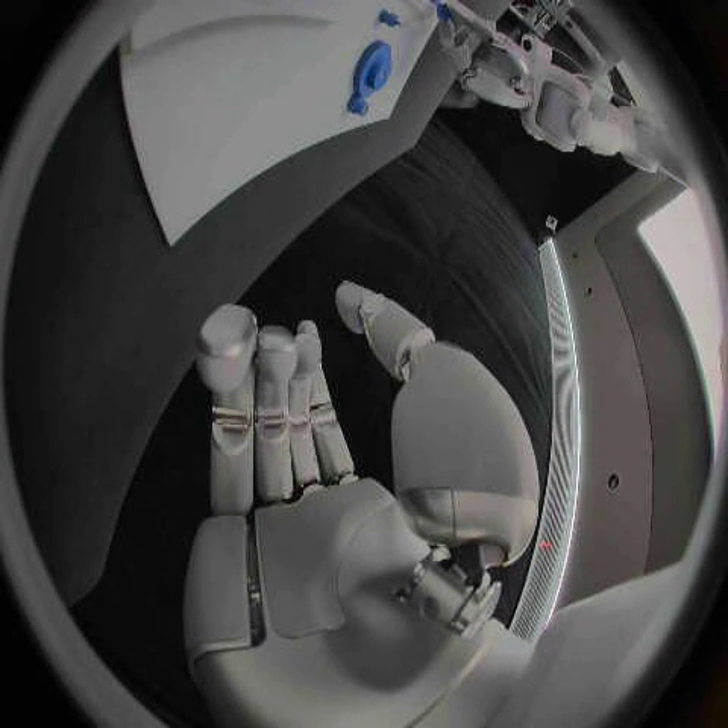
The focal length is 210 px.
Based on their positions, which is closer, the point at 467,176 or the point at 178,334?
the point at 178,334

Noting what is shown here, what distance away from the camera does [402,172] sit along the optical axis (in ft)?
3.370

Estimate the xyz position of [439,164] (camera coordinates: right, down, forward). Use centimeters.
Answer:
(59.2, -117.1, 116.8)

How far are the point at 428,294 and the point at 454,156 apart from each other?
1246mm

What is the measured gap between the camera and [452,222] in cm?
107.7

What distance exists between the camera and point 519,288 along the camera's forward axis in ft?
3.980

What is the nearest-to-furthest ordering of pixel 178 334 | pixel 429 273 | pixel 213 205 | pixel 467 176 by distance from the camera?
pixel 213 205 < pixel 178 334 < pixel 429 273 < pixel 467 176

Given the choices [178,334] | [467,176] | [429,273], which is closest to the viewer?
[178,334]

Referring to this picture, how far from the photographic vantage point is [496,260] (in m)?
1.166

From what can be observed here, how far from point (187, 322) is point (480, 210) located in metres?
1.747

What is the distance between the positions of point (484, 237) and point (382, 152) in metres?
1.170

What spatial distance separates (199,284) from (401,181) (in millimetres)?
1216

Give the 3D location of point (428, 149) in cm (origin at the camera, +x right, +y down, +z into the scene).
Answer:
(52.6, -128.8, 116.6)

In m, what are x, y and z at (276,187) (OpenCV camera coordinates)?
(-0.097, -0.168, 0.199)

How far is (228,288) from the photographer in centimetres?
23.8

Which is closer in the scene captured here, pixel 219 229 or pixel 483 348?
pixel 219 229

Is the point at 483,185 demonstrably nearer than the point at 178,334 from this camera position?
No

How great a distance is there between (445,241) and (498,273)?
1.555 ft

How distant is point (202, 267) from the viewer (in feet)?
0.562

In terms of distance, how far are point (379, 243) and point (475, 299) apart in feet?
1.934

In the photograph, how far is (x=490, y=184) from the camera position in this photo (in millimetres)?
1368

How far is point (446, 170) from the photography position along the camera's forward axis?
1.179 meters

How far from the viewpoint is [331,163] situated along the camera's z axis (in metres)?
0.256
